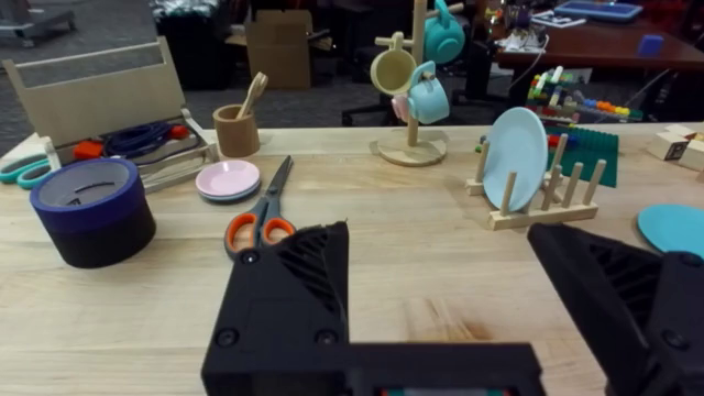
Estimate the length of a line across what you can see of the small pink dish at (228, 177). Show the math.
Physical size ~ 7.8 cm
Opposite edges: (195, 181), (259, 174)
Size in pixels = sqrt((259 - 195)**2 + (181 - 174)**2) = 64 px
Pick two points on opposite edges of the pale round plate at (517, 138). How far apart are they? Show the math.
Physical size ~ 11.2 cm
Opposite edges: (511, 210), (520, 108)
Size in pixels = sqrt((520 - 511)**2 + (210 - 108)**2) = 102 px
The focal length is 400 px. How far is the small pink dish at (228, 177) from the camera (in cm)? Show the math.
Distance from the camera = focal length * physical size / size in pixels = 400 * 7.8 / 64 = 48.8 cm
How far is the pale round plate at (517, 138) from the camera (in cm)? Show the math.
Distance from the camera = focal length * physical size / size in pixels = 400 * 11.2 / 102 = 43.9 cm
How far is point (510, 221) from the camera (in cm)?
44.5
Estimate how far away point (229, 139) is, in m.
0.568
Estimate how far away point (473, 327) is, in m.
0.346
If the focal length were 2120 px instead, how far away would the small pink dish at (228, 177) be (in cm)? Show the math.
Distance from the camera = focal length * physical size / size in pixels = 2120 * 7.8 / 64 = 258.4 cm
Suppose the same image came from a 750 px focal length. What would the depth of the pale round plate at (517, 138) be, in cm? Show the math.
Distance from the camera = focal length * physical size / size in pixels = 750 * 11.2 / 102 = 82.4 cm
